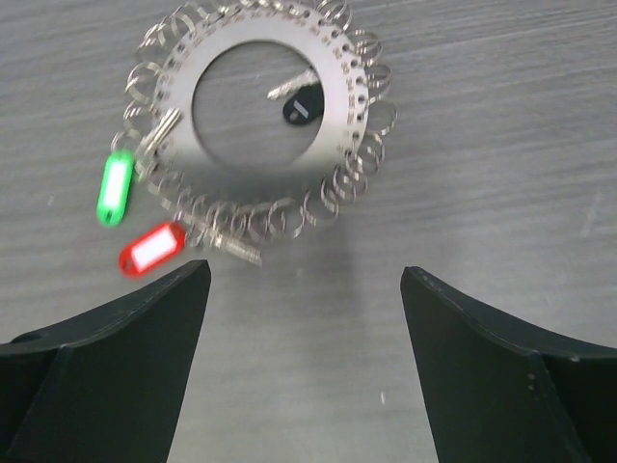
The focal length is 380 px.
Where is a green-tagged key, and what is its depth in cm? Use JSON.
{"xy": [119, 166], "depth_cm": 24.1}
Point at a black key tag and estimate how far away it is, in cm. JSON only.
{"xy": [303, 108], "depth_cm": 23.6}
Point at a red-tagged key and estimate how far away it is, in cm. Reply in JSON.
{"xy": [161, 243], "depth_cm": 23.7}
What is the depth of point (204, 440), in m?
0.23
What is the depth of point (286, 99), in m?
0.24
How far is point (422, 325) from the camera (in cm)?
12.6
